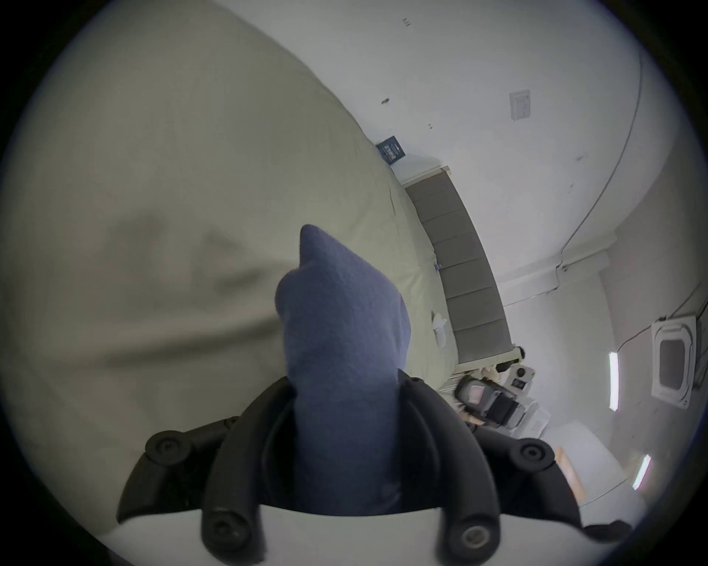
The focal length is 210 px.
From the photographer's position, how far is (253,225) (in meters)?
0.181

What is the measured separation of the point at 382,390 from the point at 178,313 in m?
0.132

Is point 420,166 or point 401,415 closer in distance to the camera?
point 401,415

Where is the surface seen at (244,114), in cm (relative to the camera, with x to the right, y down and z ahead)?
(-14.6, -22.6, 19.1)

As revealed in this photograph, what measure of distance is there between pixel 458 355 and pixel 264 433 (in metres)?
1.036

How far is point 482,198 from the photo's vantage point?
153.1 cm

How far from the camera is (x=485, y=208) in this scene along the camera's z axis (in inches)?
65.43

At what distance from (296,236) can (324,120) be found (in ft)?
1.368

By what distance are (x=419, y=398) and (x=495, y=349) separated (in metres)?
0.998

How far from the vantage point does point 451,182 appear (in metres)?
1.100

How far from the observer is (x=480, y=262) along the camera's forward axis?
3.039 feet

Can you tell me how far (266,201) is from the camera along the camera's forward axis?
0.203m

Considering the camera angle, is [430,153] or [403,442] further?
[430,153]

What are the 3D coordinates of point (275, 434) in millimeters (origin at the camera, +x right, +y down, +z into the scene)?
(-29, 55, 60)

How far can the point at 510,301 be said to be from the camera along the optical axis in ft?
13.985

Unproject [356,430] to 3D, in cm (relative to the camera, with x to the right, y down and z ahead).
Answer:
(0.1, 5.9, 7.1)

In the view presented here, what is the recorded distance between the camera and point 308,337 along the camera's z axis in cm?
9.2

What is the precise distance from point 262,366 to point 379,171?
82.4 centimetres

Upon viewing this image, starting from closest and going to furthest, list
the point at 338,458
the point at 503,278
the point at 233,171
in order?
the point at 338,458
the point at 233,171
the point at 503,278

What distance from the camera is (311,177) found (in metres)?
0.295

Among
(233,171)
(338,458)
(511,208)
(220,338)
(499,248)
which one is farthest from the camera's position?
(499,248)

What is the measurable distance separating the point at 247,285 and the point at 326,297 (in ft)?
0.331

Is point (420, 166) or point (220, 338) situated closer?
point (220, 338)
